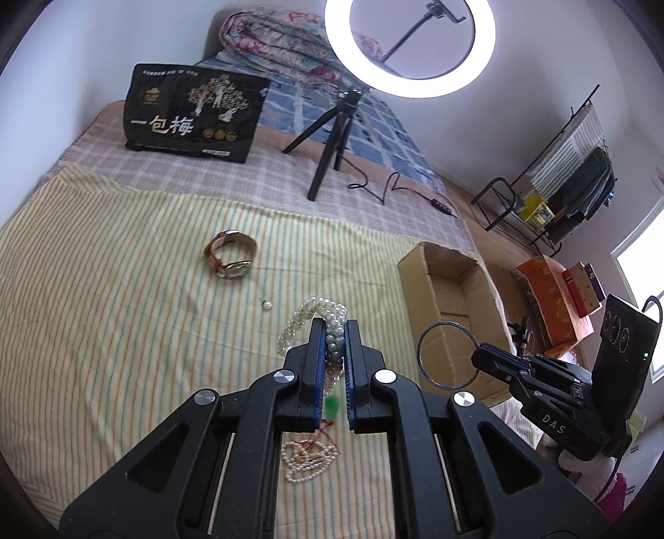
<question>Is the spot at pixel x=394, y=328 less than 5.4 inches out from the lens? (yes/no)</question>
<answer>No.</answer>
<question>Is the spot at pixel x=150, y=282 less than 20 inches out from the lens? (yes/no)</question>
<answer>Yes.</answer>
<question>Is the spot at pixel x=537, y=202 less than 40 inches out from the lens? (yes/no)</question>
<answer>No.</answer>
